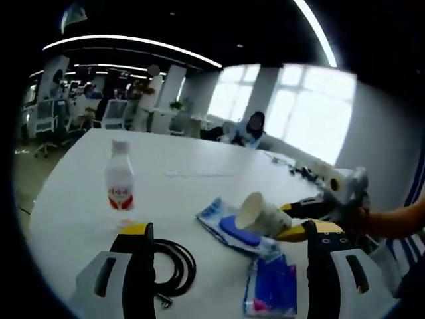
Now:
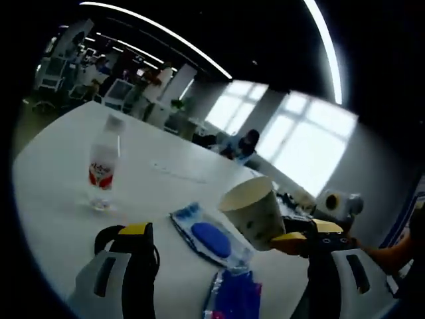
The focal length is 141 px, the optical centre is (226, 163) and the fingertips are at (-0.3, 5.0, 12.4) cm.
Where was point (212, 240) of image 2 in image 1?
[241, 231]
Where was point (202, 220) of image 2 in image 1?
[227, 213]
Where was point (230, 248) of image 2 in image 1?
[260, 236]
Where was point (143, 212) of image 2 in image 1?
[170, 220]
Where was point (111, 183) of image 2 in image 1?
[132, 202]
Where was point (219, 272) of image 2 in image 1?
[254, 261]
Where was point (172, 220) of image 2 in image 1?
[200, 221]
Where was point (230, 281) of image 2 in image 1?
[264, 268]
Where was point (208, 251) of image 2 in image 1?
[240, 243]
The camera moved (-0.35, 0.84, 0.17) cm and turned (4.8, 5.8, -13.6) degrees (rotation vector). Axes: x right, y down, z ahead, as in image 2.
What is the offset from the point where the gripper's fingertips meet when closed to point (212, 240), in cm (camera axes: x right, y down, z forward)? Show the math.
Match in image 1: (241, 231)
Lens distortion: too large to triangulate
Estimated depth ≈ 29.1 cm
Right of the camera ≈ -3.4 cm
Down from the camera ≈ 17.8 cm
Offset = (right, down, depth) − fingertips = (-3.4, 17.8, 29.1) − (-0.3, 5.0, 12.4) = (-3.1, 12.8, 16.7) cm
If I closed now, would that point be between the fingertips? no
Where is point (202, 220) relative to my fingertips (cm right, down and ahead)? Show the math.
Match in image 1: (227, 213)
Lens distortion: small
With the camera's turn undone = (227, 213) rotated by (-4.8, -5.8, 13.6) degrees = (199, 224)
Shift in y = 224 − 220 = 4 px, too small to triangulate
Estimated depth ≈ 34.4 cm
Right of the camera ≈ -6.4 cm
Down from the camera ≈ 14.7 cm
Offset = (right, down, depth) − fingertips = (-6.4, 14.7, 34.4) − (-0.3, 5.0, 12.4) = (-6.1, 9.7, 22.0) cm
If I closed now, would that point be between the fingertips? no
